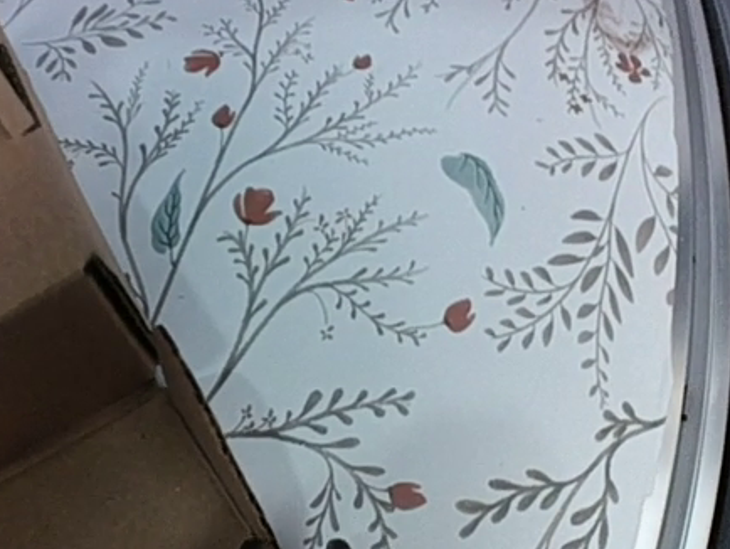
pixel column 587, row 213 compared to pixel column 655, row 457, nearer: Pixel column 655, row 457
distance camera to pixel column 323, row 88: 16 centimeters
pixel column 587, row 213–pixel column 335, row 310 distance: 8 centimeters
depth of pixel column 263, row 209: 14 centimeters
